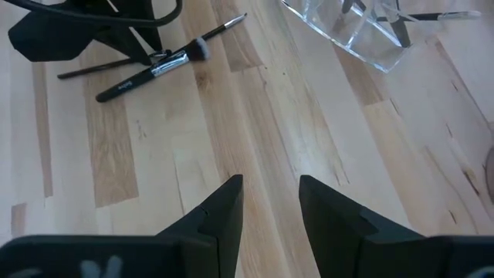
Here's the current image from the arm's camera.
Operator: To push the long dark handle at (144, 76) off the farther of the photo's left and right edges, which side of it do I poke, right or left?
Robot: left
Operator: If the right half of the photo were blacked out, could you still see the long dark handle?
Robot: yes
